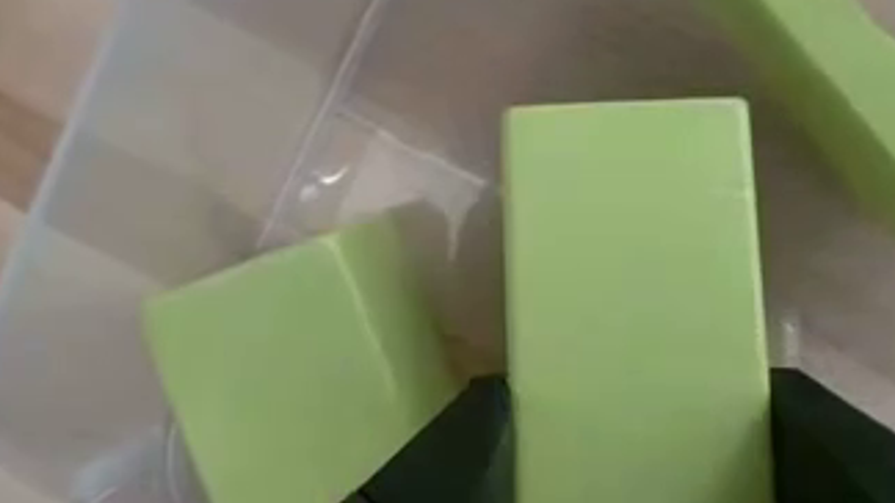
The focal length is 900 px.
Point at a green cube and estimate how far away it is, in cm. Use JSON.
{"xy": [299, 410], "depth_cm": 11.5}
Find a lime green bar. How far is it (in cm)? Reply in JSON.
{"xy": [633, 316], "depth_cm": 10.2}
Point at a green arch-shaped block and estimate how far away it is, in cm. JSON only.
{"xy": [888, 48], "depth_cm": 10.4}
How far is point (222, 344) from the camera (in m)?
0.12
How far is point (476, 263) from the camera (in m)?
0.15
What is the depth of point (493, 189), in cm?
14.5
